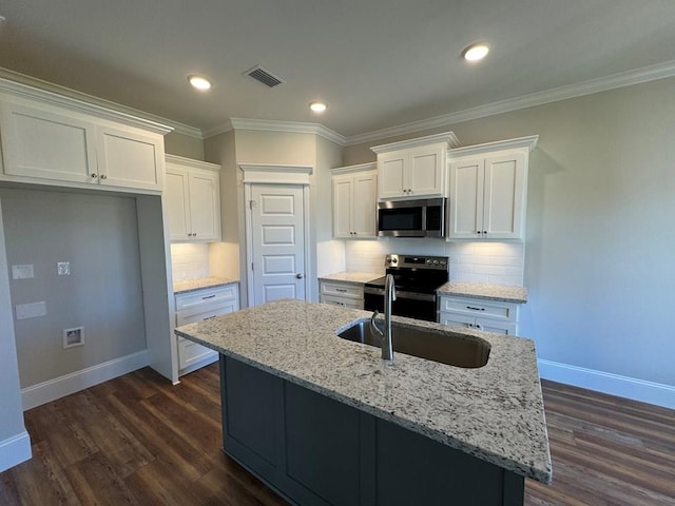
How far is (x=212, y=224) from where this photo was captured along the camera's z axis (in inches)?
138

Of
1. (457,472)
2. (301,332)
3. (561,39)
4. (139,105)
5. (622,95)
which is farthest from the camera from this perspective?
(139,105)

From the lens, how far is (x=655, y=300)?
2.49 metres

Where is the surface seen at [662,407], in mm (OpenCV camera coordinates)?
(2811, 1335, 2451)

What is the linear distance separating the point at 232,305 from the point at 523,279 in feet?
10.9

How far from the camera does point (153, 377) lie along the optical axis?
3010 millimetres

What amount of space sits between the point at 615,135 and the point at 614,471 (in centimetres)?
266

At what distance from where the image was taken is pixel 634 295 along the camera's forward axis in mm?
2557

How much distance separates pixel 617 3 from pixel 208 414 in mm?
4041

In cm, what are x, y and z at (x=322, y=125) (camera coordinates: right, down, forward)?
(-19, -159, 356)

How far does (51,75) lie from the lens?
2.35 meters

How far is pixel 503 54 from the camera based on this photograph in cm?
215

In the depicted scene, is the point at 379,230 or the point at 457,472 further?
the point at 379,230

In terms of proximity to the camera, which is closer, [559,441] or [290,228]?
[559,441]

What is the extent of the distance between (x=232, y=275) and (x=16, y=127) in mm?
2183

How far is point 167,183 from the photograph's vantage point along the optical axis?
9.99 feet

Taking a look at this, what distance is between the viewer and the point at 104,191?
2.45 metres

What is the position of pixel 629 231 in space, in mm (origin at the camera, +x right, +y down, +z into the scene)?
(2610, -194, 2539)

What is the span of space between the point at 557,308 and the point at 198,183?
4.14 m

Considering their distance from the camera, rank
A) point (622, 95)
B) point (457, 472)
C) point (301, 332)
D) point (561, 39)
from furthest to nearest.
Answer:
1. point (622, 95)
2. point (561, 39)
3. point (301, 332)
4. point (457, 472)

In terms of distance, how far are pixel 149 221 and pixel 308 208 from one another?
5.68 ft

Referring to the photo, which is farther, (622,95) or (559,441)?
(622,95)

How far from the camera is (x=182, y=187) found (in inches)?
126
